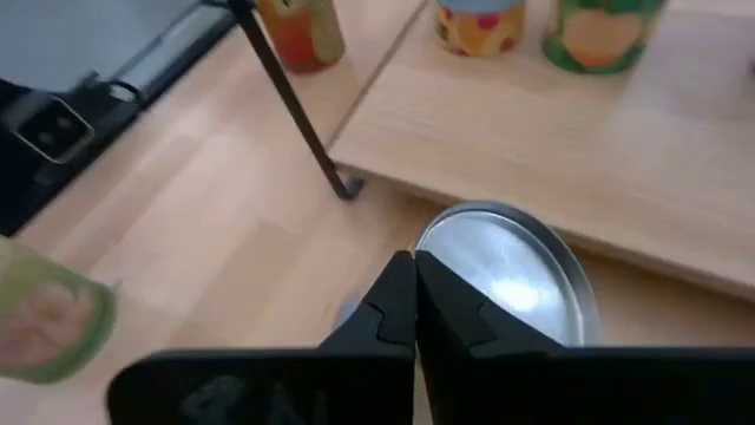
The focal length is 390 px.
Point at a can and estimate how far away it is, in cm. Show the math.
Pixel: (480, 24)
Endpoints: (437, 28), (523, 28)
Span in pixels = 523 - 437 = 86 px
Actual span ≈ 5.8 cm
Depth = focal length × actual span / span in pixels = 390 × 5.8 / 86 = 26.3 cm
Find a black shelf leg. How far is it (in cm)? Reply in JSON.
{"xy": [347, 189], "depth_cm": 27.0}
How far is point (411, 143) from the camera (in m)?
0.237
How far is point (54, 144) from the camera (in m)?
0.318
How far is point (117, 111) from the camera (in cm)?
36.4
